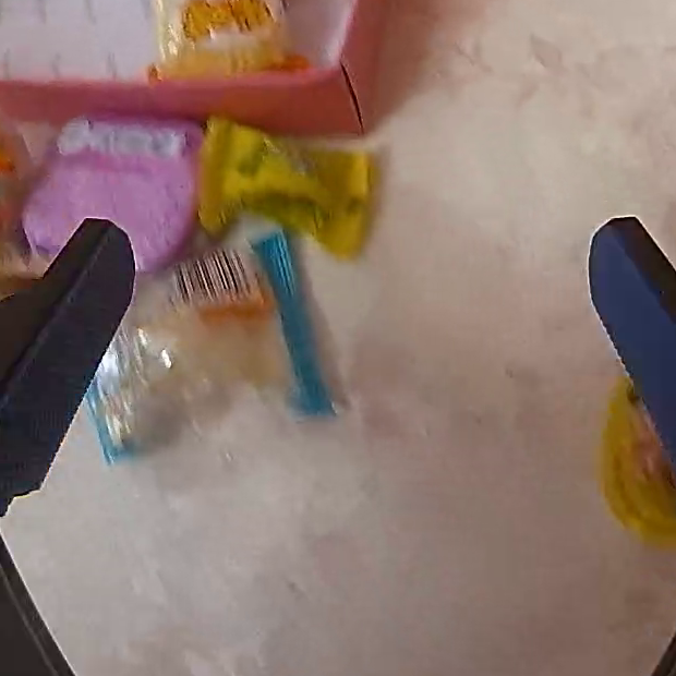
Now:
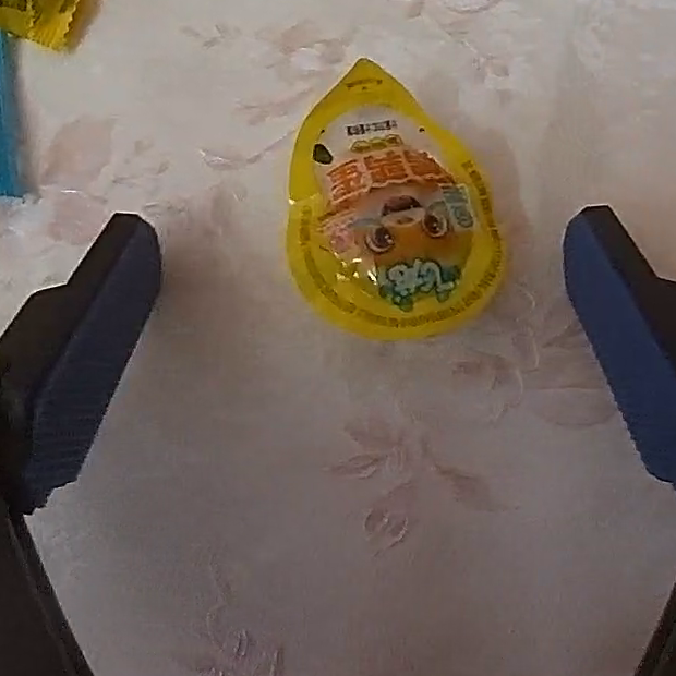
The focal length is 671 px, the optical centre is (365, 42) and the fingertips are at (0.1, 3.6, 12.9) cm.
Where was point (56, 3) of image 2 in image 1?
[340, 206]
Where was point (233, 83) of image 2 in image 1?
[530, 296]
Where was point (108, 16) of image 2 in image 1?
[395, 221]
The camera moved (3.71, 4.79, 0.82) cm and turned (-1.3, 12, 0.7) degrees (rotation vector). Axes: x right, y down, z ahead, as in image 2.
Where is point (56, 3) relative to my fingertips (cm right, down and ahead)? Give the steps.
In image 1: (340, 206)
Lens distortion: significant, but it mostly cancels in the depth
With the camera's turn undone = (340, 206) rotated by (1.3, -12, -0.7) degrees = (199, 196)
Disparity in y = 196 - 3 = 193 px
Pixels from centre = 196 - 42 = 154 px
Depth = (focal length · move down - pixels from centre · move ahead) / disparity = (671 · 4.79 - 154 · 0.82) / 193 = (3214.09 - 126.28) / 193 = 3087.81 / 193 = 16.0 cm
Right of the camera ≈ -8.0 cm
Down from the camera ≈ -1.0 cm
From the fingertips = (right, down, depth) - fingertips = (-8.0, -1.0, 16.0) - (0.1, 3.6, 12.9) = (-8.1, -4.6, 3.1) cm
Would the fingertips close on that exact spot? no
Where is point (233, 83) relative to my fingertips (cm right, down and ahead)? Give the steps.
In image 1: (530, 296)
Lens distortion: too large to triangulate
Depth by eye ≈ 14.6 cm
Right of the camera = (x - centre x) · depth / focal length = (233 - 365) · 14.6 / 671 = -2.9 cm
Down from the camera = (y - centre y) · depth / focal length = (83 - 42) · 14.6 / 671 = 0.9 cm
From the fingertips = (right, down, depth) - fingertips = (-2.9, 0.9, 14.6) - (0.1, 3.6, 12.9) = (-3.0, -2.7, 1.7) cm
Would the fingertips close on that exact spot? no
